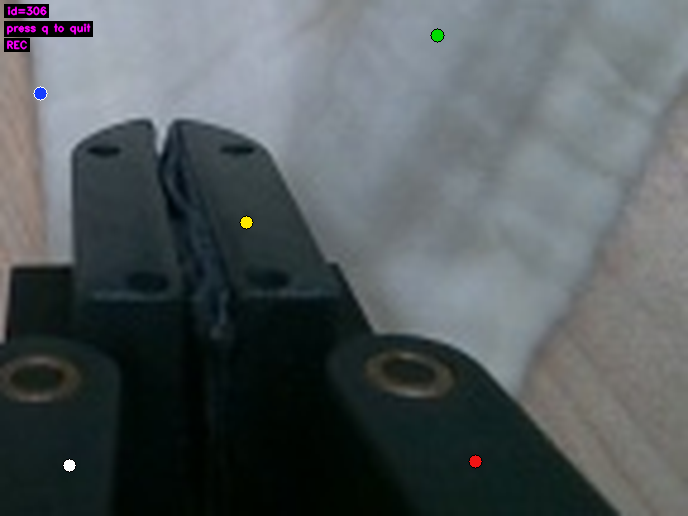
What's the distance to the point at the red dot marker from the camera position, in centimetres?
6.7 cm
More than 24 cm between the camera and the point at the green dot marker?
no
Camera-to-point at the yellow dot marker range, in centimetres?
8.4 cm
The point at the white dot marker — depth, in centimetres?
6.2 cm
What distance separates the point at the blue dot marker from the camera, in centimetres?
11.1 cm
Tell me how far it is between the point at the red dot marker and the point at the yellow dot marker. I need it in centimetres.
2.7 cm
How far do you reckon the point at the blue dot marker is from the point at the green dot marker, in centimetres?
4.3 cm
